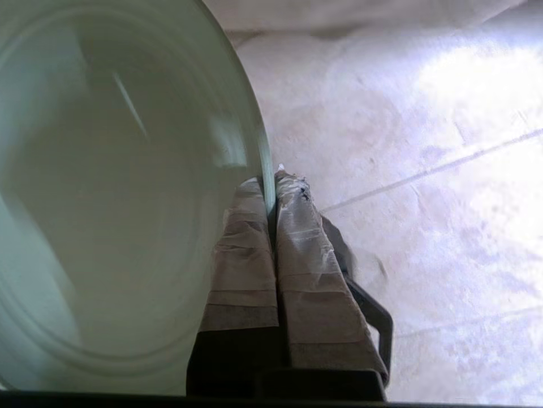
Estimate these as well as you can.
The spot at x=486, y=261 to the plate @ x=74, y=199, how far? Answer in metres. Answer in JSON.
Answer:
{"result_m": 0.720}
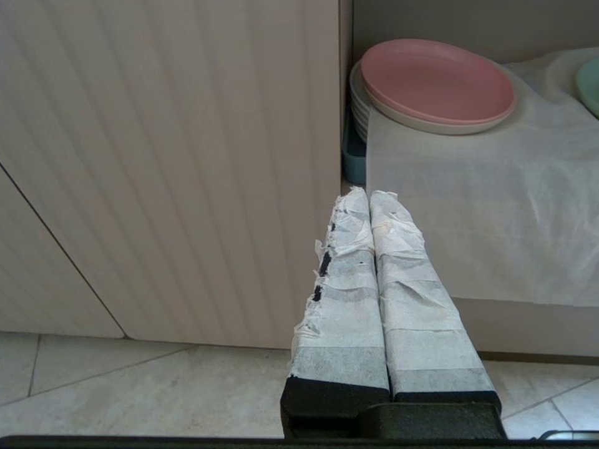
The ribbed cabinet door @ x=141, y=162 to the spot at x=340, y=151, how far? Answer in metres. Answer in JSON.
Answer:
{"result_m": 0.222}
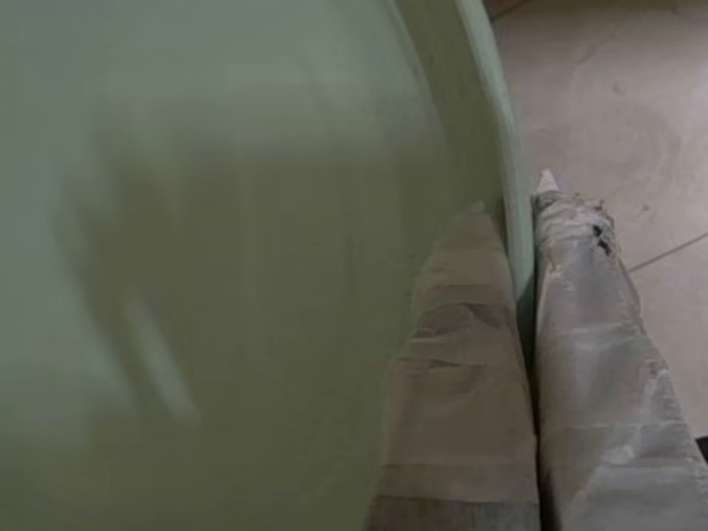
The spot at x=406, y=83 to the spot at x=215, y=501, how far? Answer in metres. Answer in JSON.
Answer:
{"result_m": 0.094}
